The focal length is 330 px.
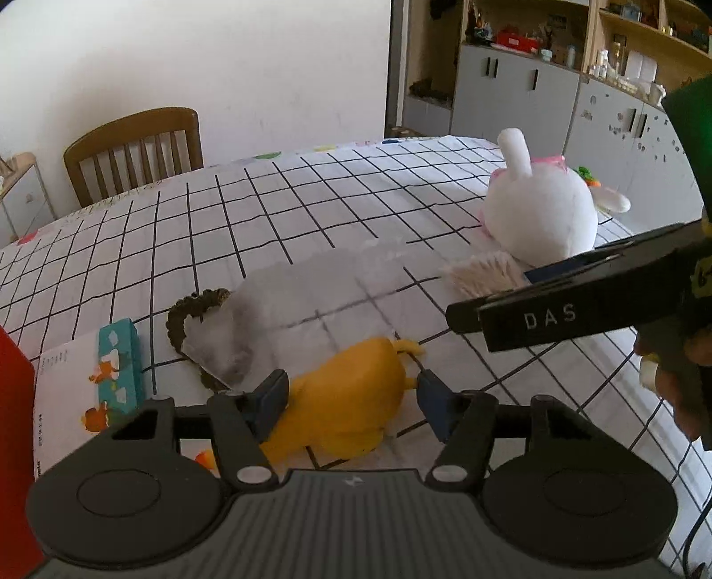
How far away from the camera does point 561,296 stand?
0.332 feet

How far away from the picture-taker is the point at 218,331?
0.197m

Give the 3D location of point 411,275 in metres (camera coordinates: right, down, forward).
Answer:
(0.045, -0.017, 0.250)

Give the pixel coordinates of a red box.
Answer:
[14, 423]

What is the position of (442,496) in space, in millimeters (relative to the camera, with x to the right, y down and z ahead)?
(16, 36, 50)

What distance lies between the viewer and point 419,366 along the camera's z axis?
189 millimetres

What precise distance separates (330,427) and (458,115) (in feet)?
8.760

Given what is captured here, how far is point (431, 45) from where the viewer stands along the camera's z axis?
229.6 cm

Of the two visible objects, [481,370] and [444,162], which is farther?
[444,162]

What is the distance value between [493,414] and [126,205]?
43.2 centimetres

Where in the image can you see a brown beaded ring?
(196, 307)

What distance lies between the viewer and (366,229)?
29.3 centimetres

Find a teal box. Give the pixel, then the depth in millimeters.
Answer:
(120, 365), 157 millimeters

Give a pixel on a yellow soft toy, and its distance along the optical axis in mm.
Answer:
(356, 370), 143 mm

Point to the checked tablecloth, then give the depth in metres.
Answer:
[312,200], 0.329 metres

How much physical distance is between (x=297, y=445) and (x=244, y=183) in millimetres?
316

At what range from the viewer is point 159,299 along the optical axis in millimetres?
225

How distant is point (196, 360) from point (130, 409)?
51 millimetres

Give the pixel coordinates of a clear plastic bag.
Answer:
[312,294]

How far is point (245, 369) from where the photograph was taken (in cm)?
17.8

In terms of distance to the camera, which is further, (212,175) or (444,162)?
(444,162)

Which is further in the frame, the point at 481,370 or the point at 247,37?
the point at 247,37

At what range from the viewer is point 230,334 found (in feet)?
0.641
